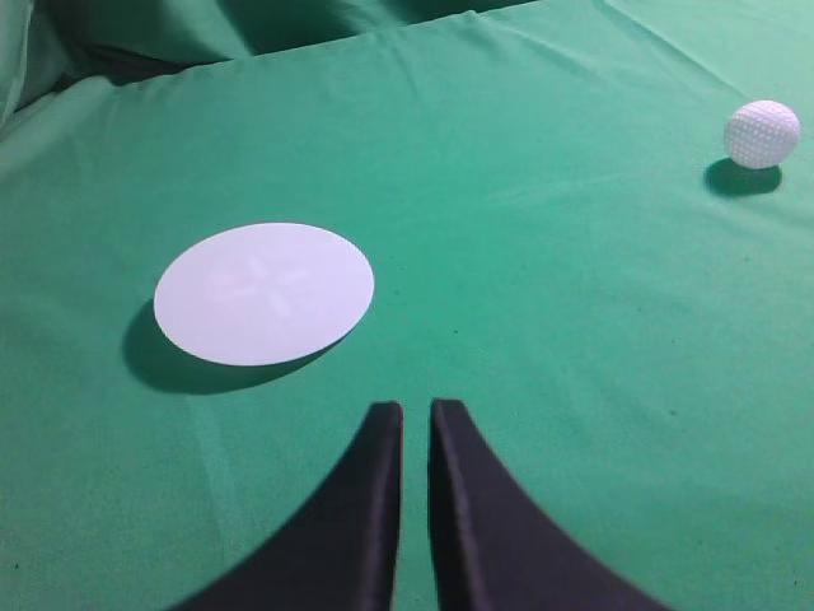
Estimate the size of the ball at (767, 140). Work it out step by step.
Physical size ≈ 3.9 cm
Opposite edges: (737, 110), (785, 158)
Apparent size = sqrt((785 - 737)^2 + (158 - 110)^2) = 68 px
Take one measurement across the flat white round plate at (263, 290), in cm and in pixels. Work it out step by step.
Physical size ≈ 11.7 cm
Opposite edges: (154, 306), (374, 281)
Apparent size = sqrt((374 - 154)^2 + (306 - 281)^2) = 221 px
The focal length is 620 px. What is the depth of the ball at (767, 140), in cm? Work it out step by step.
Depth = focal length * physical size / apparent size = 620 * 3.9 / 68 = 35.6 cm
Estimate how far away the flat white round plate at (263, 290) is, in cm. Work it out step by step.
Depth = focal length * physical size / apparent size = 620 * 11.7 / 221 = 32.8 cm
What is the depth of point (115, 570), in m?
0.24
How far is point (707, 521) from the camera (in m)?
0.23
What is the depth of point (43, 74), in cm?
61.1
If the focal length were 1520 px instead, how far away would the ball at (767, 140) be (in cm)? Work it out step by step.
Depth = focal length * physical size / apparent size = 1520 * 3.9 / 68 = 87.2 cm
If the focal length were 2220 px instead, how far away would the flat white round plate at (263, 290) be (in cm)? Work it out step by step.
Depth = focal length * physical size / apparent size = 2220 * 11.7 / 221 = 117.5 cm
